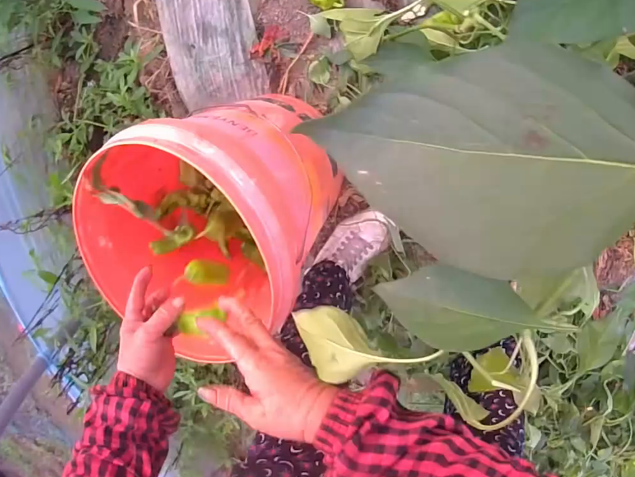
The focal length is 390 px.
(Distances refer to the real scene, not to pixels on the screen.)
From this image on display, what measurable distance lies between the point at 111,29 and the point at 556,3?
32.92 inches

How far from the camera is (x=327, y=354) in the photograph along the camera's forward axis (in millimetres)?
270

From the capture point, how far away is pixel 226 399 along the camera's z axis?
11.97 inches

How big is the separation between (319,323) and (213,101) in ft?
1.748

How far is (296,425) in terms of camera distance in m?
0.276

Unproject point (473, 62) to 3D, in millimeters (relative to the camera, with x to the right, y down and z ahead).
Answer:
(50, -58, 113)

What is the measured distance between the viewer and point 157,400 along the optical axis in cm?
33.3

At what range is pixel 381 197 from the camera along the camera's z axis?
0.136 metres

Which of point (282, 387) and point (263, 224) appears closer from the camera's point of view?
point (282, 387)

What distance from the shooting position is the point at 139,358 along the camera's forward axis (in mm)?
342

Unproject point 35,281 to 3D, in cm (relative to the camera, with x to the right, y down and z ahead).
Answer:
(-55.7, 8.1, 62.3)

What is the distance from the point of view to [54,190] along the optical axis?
26.25 inches

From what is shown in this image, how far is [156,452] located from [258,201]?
0.268 meters

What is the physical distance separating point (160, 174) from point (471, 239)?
0.596 m

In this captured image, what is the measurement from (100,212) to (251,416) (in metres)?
0.357

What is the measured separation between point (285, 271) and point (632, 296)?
751 mm

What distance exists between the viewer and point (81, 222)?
0.458 meters

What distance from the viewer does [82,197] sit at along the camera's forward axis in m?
0.435

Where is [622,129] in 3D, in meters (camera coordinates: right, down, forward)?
(0.085, -0.031, 0.083)
